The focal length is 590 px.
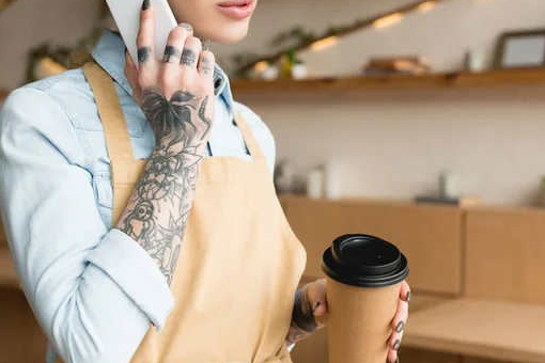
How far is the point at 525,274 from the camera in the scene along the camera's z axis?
2.52 metres

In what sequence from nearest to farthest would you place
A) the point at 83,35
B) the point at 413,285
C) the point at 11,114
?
the point at 11,114, the point at 413,285, the point at 83,35

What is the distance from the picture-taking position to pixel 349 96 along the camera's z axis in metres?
3.13

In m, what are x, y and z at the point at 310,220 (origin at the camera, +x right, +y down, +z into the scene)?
(0.19, 0.20, 2.97)

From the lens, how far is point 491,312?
237 centimetres

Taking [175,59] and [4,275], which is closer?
[175,59]

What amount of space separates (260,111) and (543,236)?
1662 mm

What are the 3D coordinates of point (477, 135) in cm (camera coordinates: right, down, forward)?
(98, -22, 284)

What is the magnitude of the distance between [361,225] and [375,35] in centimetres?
99

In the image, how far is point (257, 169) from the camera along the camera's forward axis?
1083 mm

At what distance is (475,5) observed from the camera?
2.82 m

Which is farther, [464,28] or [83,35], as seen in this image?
[83,35]

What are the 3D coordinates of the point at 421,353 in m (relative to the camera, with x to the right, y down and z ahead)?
(0.69, 0.80, 2.75)

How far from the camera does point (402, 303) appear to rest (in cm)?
94

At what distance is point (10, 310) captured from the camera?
366 centimetres

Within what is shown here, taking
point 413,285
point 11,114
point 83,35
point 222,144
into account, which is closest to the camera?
point 11,114

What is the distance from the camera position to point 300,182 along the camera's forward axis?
3276mm

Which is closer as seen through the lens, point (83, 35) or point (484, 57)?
point (484, 57)

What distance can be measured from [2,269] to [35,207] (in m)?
2.52

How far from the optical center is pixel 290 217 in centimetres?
302

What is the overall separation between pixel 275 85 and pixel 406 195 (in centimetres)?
90

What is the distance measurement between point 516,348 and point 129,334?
1553 millimetres

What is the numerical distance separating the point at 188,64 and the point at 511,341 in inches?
64.3
